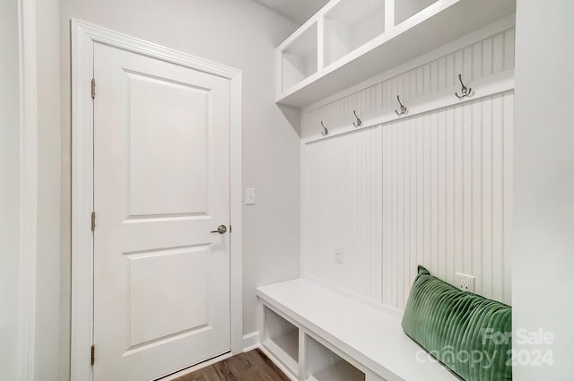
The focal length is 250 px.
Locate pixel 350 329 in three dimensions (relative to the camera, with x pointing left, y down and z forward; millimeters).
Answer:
(-356, 782, 1393)

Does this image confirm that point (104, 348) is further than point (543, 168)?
Yes

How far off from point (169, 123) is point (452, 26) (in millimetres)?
1618

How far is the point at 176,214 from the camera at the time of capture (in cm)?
162

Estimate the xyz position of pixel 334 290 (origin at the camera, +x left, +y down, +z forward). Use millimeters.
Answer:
(-372, 779, 1921)

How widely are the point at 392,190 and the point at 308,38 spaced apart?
1.31 metres

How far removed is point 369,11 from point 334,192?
4.03 feet

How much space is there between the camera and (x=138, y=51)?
1493 mm

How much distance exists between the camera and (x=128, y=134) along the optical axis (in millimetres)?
1465

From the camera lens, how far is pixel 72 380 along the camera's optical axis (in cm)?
130

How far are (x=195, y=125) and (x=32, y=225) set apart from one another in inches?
39.4

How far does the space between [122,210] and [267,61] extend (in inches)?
60.7

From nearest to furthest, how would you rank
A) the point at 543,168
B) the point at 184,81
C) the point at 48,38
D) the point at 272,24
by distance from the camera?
1. the point at 543,168
2. the point at 48,38
3. the point at 184,81
4. the point at 272,24

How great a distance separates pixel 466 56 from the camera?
1221mm

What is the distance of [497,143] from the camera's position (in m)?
1.13

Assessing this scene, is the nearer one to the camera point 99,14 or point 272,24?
point 99,14

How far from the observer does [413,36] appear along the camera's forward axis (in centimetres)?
122

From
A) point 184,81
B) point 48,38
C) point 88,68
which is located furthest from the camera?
point 184,81

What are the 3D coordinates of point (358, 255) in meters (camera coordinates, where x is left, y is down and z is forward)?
(-0.51, 0.47, 1.77)

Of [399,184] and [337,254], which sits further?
[337,254]

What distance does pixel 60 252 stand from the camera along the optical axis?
1.26 metres

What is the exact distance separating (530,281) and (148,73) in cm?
199

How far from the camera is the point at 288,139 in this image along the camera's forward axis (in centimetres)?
215
